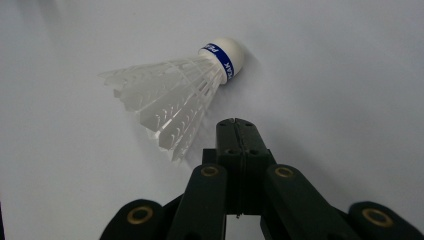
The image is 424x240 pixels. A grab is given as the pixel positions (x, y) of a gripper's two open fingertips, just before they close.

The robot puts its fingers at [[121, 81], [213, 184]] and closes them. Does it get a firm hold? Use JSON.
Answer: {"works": true}

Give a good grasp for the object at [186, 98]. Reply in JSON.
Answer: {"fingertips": [[113, 120], [250, 72]]}

